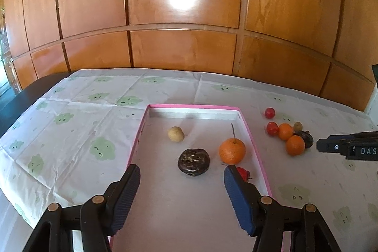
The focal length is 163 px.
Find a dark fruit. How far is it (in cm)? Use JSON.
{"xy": [194, 161], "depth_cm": 22.0}
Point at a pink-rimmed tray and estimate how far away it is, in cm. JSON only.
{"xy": [151, 108], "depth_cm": 32.1}
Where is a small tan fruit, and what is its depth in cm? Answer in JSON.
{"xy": [176, 133], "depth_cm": 26.6}
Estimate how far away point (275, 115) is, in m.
0.357
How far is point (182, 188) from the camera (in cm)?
21.2
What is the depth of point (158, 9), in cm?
43.2
